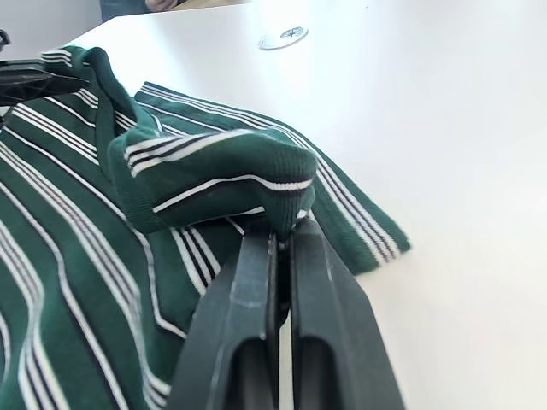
### Is it more than 200 mm from the camera to point x=260, y=188?
Nope.

### Need the farther of point x=459, y=244 and point x=349, y=282 from the camera. Use a full sentence.
Of point x=459, y=244 and point x=349, y=282, the more distant from the viewpoint is point x=459, y=244.

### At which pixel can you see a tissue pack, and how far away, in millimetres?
I don't see a tissue pack.

### Of the two, point x=406, y=248 and the cloth at x=256, y=184, which is closest to the camera? Use a full sentence.
Of the two, point x=406, y=248 and the cloth at x=256, y=184, the one nearest the camera is the cloth at x=256, y=184.

